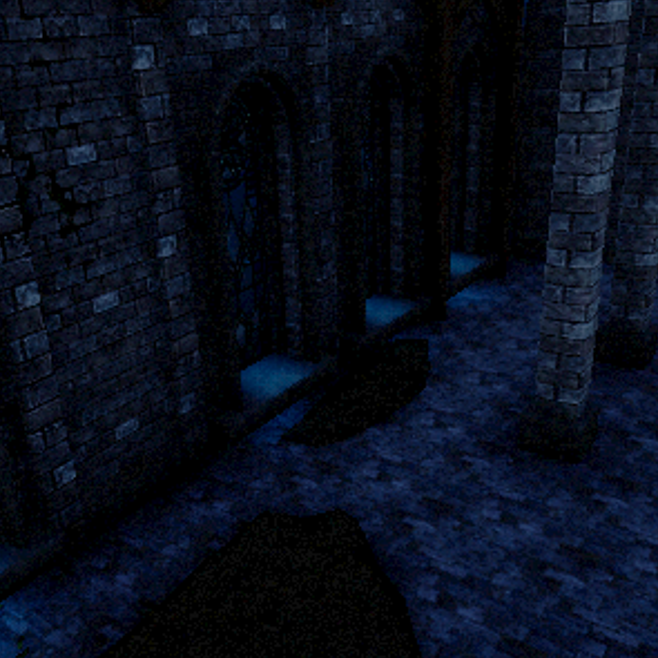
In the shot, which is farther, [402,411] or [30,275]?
[402,411]

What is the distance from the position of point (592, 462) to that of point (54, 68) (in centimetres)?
733

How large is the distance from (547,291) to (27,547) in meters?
6.20

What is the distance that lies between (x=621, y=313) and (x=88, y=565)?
8322 millimetres

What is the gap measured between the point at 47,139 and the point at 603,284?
1173cm

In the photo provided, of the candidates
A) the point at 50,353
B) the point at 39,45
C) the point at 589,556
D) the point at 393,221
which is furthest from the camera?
the point at 393,221

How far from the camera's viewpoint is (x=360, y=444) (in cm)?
940

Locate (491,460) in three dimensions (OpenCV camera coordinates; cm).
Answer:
(192, 161, 900)

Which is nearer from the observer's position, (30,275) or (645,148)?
(30,275)

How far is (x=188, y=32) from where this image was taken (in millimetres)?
7562

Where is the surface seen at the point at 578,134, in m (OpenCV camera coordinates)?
(2.48, -1.97, 7.75)

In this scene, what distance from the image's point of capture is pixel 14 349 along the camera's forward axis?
6289mm

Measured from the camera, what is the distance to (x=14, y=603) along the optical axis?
21.9 feet

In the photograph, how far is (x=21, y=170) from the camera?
6.13 meters

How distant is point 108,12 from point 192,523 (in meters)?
5.38

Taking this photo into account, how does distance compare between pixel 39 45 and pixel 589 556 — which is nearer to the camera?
pixel 39 45

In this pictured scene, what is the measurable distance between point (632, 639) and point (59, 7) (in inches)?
292

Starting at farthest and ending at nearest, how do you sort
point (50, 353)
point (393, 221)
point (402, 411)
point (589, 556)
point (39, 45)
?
1. point (393, 221)
2. point (402, 411)
3. point (589, 556)
4. point (50, 353)
5. point (39, 45)

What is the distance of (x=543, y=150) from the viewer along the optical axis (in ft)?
52.1

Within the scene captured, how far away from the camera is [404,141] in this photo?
11.8 metres

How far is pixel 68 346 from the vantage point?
688 centimetres

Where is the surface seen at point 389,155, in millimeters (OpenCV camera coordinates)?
(903, -2835, 11990)

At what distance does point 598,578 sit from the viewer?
7053mm
